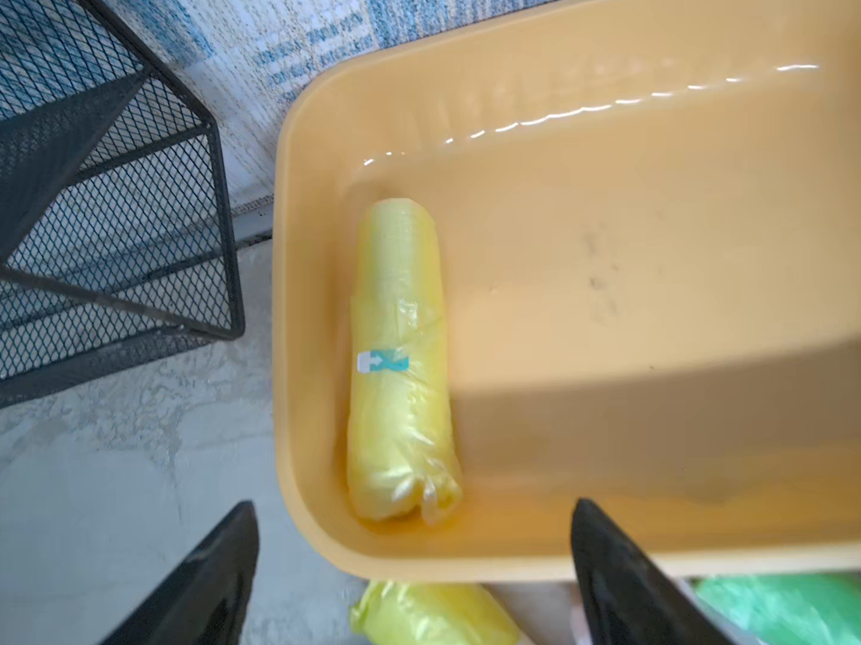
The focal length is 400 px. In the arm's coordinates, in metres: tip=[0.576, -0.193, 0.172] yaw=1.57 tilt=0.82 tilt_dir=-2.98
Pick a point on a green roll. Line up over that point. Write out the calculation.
Green roll: pixel (817, 615)
Spot straight below the gripper: (453, 480)
Gap right in the picture ≈ 0.136 m
Gap up in the picture ≈ -0.043 m
Picture right, in the arm's axes = (cos(yaw), sin(yaw)) = (cos(1.57), sin(1.57)) = (0.001, 1.000)
Picture up, in the arm's axes = (-sin(yaw), cos(yaw)) = (-1.000, 0.001)
Move = gap right * picture right + gap up * picture up = 0.136 * (0.001, 1.000) + (-0.043) * (-1.000, 0.001) = (0.043, 0.136) m
Goal = tip + move = (0.576, -0.193) + (0.043, 0.136) = (0.619, -0.057) m
Distance to move = sqrt(0.043^2 + 0.136^2) = 0.143 m
Lined up before moving (within 0.02 m)? 0.143 >= 0.02, so no
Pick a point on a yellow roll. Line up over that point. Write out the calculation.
Yellow roll: pixel (401, 442)
Spot straight below the gripper: (453, 480)
Gap right in the picture ≈ -0.023 m
Gap up in the picture ≈ 0.015 m
Picture right, in the arm's axes = (cos(yaw), sin(yaw)) = (cos(1.57), sin(1.57)) = (0.001, 1.000)
Picture up, in the arm's axes = (-sin(yaw), cos(yaw)) = (-1.000, 0.001)
Move = gap right * picture right + gap up * picture up = -0.023 * (0.001, 1.000) + 0.015 * (-1.000, 0.001) = (-0.015, -0.023) m
Goal = tip + move = (0.576, -0.193) + (-0.015, -0.023) = (0.561, -0.216) m
Distance to move = sqrt((-0.015)^2 + (-0.023)^2) = 0.027 m
Lined up before moving (within 0.02 m)? 0.027 >= 0.02, so no
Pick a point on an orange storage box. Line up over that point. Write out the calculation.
Orange storage box: pixel (705, 159)
Spot straight below the gripper: (453, 480)
Gap right in the picture ≈ 0.153 m
Gap up in the picture ≈ 0.162 m
Picture right, in the arm's axes = (cos(yaw), sin(yaw)) = (cos(1.57), sin(1.57)) = (0.001, 1.000)
Picture up, in the arm's axes = (-sin(yaw), cos(yaw)) = (-1.000, 0.001)
Move = gap right * picture right + gap up * picture up = 0.153 * (0.001, 1.000) + 0.162 * (-1.000, 0.001) = (-0.162, 0.153) m
Goal = tip + move = (0.576, -0.193) + (-0.162, 0.153) = (0.414, -0.040) m
Distance to move = sqrt((-0.162)^2 + 0.153^2) = 0.223 m
Lined up before moving (within 0.02 m)? 0.223 >= 0.02, so no
